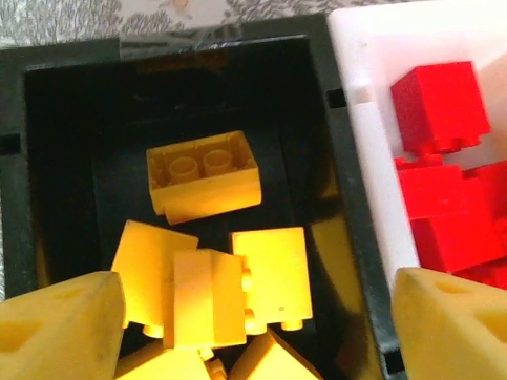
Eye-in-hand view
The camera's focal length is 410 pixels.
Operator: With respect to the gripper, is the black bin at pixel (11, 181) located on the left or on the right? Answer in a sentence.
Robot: The side of the gripper that the black bin at pixel (11, 181) is on is the left.
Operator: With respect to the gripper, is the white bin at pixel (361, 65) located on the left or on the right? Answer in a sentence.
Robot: The side of the gripper that the white bin at pixel (361, 65) is on is the right.
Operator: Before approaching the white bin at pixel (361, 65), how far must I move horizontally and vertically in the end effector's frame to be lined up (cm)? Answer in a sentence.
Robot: To line the gripper up with the white bin at pixel (361, 65) in its own frame, it should move 3.9 centimeters right and 3.0 centimeters up.
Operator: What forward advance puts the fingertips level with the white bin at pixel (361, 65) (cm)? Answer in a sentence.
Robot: Along where the gripper points, the separation between its tips and the white bin at pixel (361, 65) is 7.9 centimeters.
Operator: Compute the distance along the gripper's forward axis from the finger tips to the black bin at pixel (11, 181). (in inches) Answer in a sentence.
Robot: Looking down the gripper's axis, the fingertips are behind the black bin at pixel (11, 181) by 1.6 inches.
